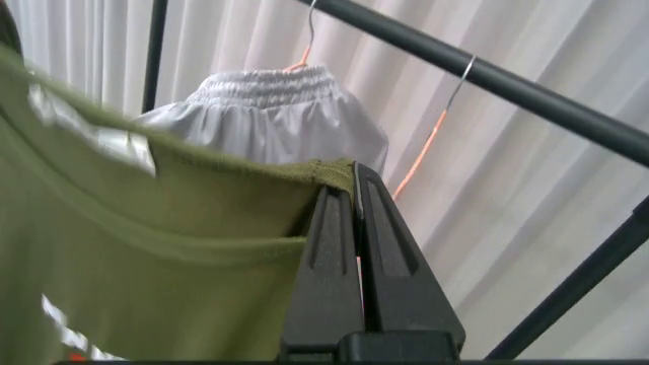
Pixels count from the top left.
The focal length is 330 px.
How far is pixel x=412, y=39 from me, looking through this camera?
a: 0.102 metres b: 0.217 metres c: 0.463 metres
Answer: c
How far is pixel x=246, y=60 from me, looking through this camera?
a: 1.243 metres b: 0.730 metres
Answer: a
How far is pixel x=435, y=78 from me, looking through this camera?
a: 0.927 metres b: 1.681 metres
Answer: a
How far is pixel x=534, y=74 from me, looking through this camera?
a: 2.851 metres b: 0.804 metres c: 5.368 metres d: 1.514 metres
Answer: b
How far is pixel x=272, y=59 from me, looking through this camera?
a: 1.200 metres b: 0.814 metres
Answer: a
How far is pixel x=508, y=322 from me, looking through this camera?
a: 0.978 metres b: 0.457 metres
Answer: a
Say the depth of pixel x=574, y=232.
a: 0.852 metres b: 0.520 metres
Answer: a
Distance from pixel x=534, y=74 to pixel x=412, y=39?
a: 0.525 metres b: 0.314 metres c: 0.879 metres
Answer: a
